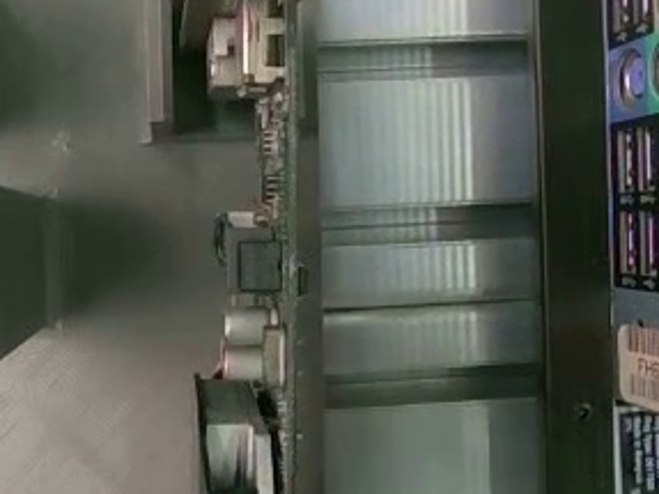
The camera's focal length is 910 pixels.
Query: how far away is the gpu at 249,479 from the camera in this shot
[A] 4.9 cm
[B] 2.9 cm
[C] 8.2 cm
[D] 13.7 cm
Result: [D]
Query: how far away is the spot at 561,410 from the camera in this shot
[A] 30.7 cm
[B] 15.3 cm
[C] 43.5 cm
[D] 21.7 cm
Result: [D]
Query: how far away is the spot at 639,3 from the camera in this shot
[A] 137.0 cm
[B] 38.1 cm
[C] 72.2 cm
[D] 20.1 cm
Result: [D]
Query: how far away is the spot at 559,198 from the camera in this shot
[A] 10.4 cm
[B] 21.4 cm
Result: [B]
